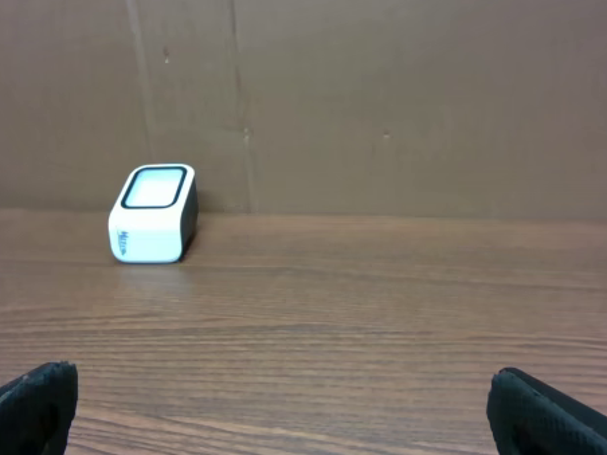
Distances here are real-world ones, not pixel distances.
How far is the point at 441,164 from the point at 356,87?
0.149 metres

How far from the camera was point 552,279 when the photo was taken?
0.463m

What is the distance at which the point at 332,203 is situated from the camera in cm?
62.4

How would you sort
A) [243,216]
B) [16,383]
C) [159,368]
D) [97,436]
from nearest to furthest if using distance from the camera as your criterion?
[16,383], [97,436], [159,368], [243,216]

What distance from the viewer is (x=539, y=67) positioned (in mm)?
517

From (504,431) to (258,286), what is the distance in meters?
0.389

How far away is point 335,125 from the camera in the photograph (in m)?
0.579

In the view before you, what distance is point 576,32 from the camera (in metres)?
0.497

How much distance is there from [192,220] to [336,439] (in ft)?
1.161

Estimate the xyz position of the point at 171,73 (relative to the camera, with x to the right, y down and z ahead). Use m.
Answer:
(-0.180, -0.210, 0.583)

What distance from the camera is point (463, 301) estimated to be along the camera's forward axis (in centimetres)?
43.3

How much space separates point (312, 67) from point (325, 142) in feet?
0.321

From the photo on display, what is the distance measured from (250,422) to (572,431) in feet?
0.896

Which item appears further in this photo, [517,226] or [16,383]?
[517,226]

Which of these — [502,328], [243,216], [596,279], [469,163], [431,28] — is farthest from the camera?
[243,216]

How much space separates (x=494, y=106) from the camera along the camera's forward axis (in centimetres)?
54.0

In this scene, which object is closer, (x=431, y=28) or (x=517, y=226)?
(x=431, y=28)

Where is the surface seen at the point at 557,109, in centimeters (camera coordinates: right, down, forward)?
(30.3, -14.1, 53.2)

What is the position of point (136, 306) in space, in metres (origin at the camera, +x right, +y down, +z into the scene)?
(-0.173, 0.082, 0.441)

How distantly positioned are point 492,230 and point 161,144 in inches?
18.49

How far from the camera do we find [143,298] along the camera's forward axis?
0.453 meters

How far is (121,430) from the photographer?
30.4 centimetres

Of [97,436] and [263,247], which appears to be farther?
[263,247]
